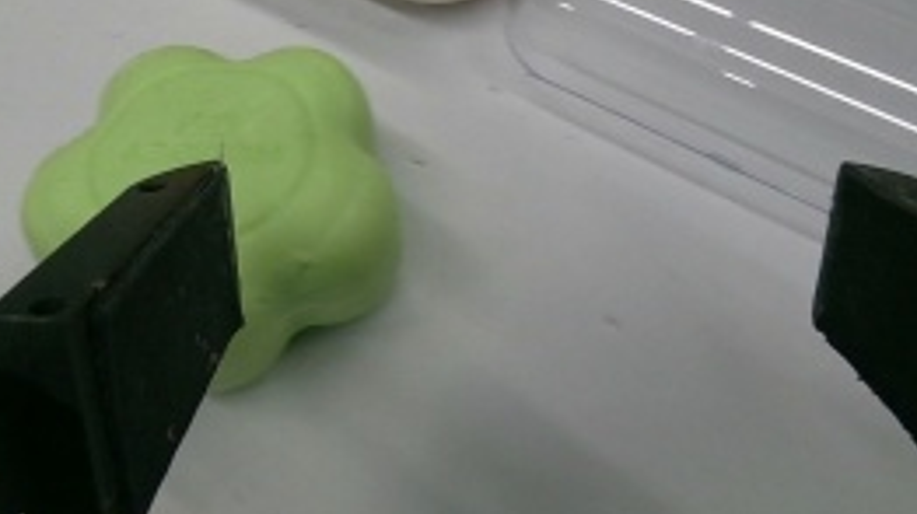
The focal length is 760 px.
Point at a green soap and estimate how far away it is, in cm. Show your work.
Location: (267, 113)
Endpoints: (105, 96), (380, 301)
Span in the image = sqrt((380 - 105)^2 + (301 - 96)^2) = 343 px
Actual span: about 6.3 cm
Distance from the camera = focal length * actual span / span in the image = 760 * 6.3 / 343 = 14.0 cm
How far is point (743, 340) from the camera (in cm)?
14.6
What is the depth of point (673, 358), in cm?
14.4
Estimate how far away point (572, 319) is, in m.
0.149
